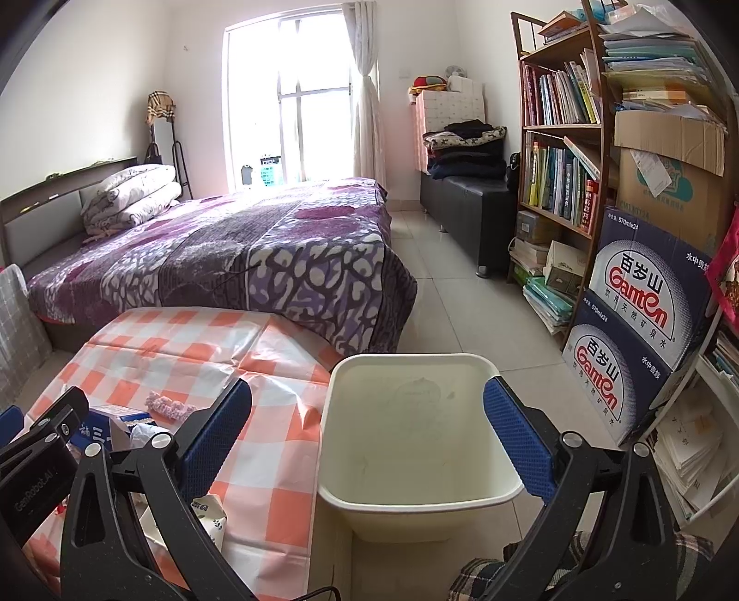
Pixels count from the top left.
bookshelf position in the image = (559, 153)
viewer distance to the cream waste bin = 0.379 m
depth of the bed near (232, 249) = 0.568 m
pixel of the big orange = no big orange in view
